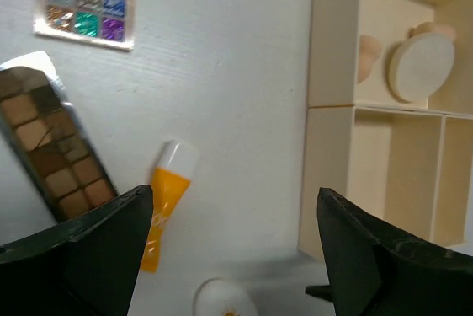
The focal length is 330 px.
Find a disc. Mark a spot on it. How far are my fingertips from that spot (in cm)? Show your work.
Where the fingertips would meet: at (233, 193), depth ≈ 14.9 cm
Disc: at (420, 66), depth ≈ 41.3 cm
Ahead = object depth - fingertip depth = 41.3 - 14.9 = 26.4 cm
Right of the fingertips ≈ 22.6 cm
Down from the fingertips ≈ -13.0 cm
Total distance = √(ahead² + right² + down²) = √(26.4² + 22.6² + (-13.0)²) = 37.1 cm
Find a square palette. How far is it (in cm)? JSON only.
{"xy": [85, 0], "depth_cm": 25.6}
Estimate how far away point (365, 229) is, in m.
0.094
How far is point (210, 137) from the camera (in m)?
0.322
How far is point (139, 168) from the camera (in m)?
0.293
